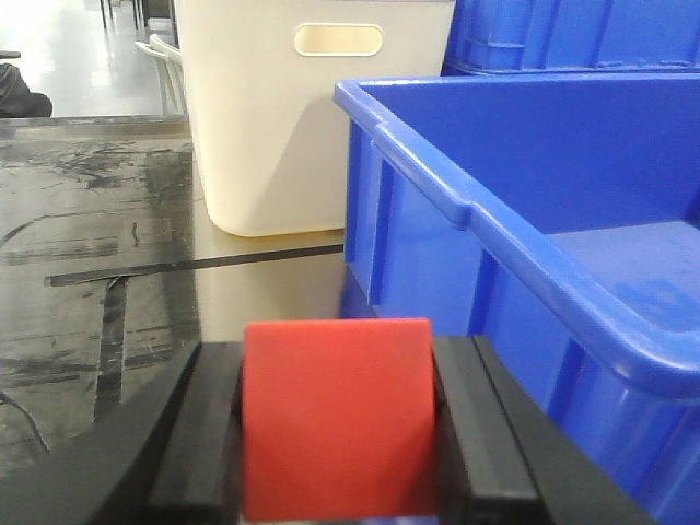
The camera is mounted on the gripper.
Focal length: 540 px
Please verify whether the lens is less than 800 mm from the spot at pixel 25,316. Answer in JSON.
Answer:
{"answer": true}
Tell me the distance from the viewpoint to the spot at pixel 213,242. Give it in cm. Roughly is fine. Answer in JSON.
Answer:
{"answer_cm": 54}
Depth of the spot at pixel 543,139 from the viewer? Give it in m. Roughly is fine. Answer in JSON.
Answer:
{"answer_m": 0.52}
